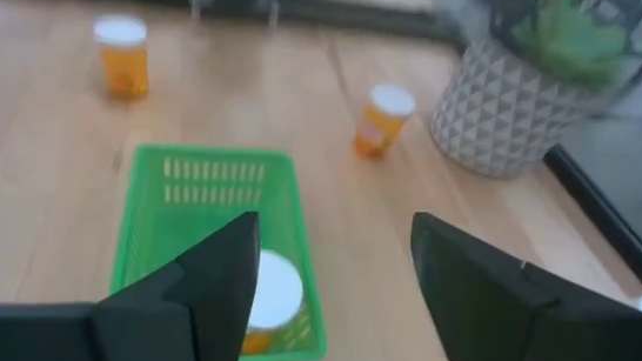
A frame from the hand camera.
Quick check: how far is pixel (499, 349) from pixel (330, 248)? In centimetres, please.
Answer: Approx. 25.1 centimetres
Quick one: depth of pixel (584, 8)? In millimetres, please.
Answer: Approx. 353 millimetres
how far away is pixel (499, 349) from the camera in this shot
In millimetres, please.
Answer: Approx. 69 millimetres
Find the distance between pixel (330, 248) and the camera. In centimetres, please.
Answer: Approx. 31.7 centimetres
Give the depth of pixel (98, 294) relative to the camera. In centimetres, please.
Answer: Approx. 24.3 centimetres
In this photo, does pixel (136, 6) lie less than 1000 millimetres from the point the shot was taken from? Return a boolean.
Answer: True
